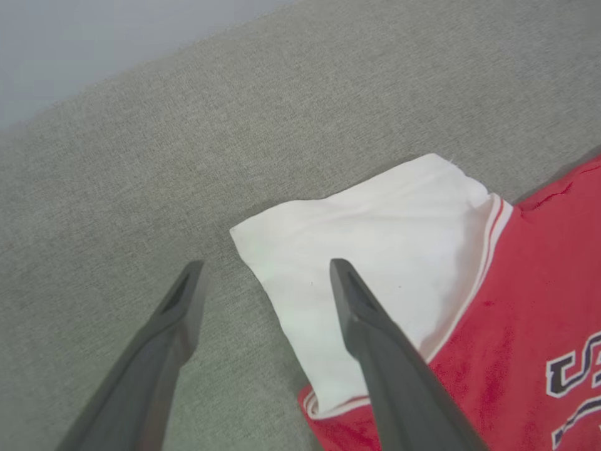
From this vantage point, how far off is the surface at (61, 236), in centimetres?
16.9 cm
Is the surface at (104, 116) out past 40 cm from the camera?
no
Find the distance between the surface at (75, 302) and the camera. Report lengths in centimetres.
16.4 cm
